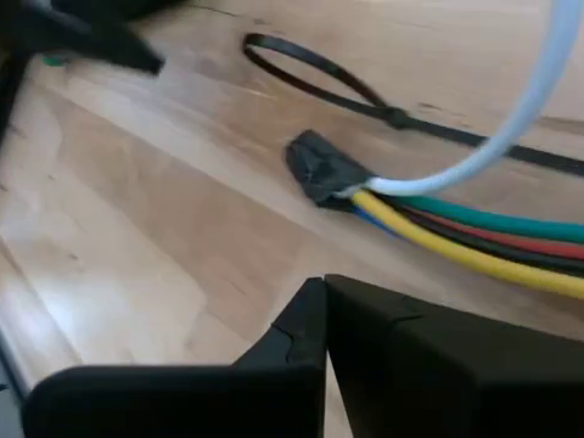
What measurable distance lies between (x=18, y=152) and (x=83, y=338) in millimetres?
200

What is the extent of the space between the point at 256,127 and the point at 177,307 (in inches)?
3.64

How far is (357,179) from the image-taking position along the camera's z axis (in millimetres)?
121

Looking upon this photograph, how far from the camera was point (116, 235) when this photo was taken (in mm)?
227

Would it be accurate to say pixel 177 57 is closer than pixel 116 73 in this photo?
Yes

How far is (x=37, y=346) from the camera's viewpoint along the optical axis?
0.264 m

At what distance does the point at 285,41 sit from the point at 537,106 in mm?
106

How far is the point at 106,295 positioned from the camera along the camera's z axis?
0.224 metres

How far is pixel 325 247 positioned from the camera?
5.71 inches

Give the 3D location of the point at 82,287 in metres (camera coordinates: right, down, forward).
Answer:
(-0.130, 0.043, 0.241)

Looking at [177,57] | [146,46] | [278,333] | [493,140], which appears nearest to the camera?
[278,333]

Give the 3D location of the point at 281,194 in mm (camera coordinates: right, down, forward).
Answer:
(-4, -10, 161)

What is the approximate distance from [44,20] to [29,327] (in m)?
0.218

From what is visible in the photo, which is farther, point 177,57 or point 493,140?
point 177,57

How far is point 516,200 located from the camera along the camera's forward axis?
0.112 metres

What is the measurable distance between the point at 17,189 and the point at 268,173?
27.2 centimetres

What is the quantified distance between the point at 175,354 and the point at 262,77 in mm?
134

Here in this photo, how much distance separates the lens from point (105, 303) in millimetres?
223

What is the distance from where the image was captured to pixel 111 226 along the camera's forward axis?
231 millimetres

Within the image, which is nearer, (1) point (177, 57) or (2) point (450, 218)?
(2) point (450, 218)

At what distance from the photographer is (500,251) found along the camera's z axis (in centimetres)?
10.7

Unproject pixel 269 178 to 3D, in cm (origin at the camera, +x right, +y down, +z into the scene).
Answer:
(-1.0, -1.7, 16.6)

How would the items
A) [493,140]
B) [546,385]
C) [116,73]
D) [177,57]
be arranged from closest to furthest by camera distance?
[546,385] < [493,140] < [177,57] < [116,73]
